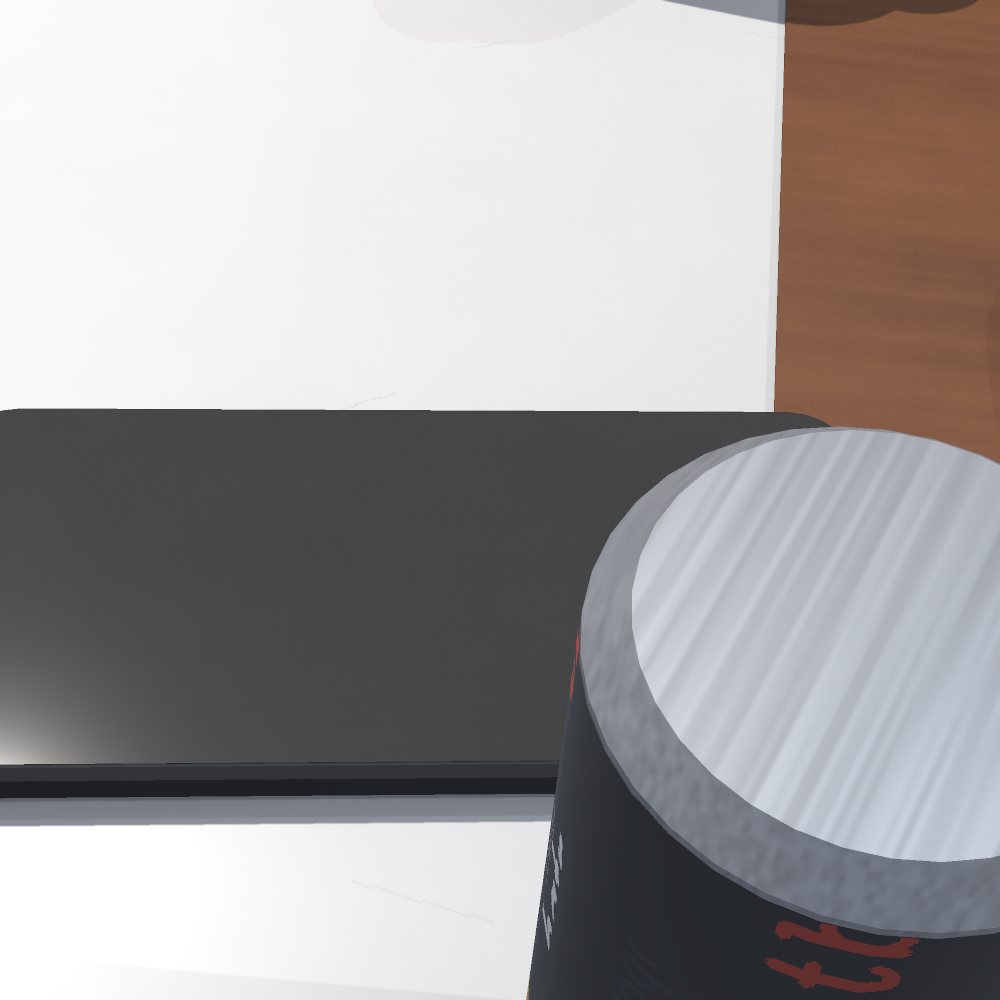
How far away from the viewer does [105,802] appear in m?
0.30

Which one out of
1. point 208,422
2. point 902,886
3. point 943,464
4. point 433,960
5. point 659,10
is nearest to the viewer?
point 902,886

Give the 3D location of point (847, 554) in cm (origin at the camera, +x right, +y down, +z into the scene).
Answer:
(3.1, 0.5, 16.8)

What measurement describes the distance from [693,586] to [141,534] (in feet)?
0.58

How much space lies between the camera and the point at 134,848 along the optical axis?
0.974 ft

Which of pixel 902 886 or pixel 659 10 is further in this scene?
pixel 659 10

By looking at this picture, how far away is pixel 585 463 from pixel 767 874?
193mm

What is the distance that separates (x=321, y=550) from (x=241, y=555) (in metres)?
0.01

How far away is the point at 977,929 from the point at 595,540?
0.18 m

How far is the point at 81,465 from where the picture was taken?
1.096 feet

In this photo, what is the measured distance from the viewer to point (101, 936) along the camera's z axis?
28.7cm

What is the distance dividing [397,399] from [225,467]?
4.0cm

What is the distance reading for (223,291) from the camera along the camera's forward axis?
0.38 meters

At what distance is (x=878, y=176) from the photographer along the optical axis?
40.7 centimetres

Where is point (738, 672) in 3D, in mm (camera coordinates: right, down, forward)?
(20, 14, 160)

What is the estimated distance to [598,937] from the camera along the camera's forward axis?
0.585ft

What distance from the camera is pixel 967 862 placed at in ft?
0.49

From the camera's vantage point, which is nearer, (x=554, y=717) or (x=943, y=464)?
(x=943, y=464)

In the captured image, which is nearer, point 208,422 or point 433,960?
point 433,960

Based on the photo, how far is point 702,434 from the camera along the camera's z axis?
346mm

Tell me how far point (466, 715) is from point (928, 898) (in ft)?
0.53

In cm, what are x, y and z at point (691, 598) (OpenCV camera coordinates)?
(1.6, 0.8, 16.4)

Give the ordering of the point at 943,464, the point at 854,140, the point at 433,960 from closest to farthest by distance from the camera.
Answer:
the point at 943,464 < the point at 433,960 < the point at 854,140
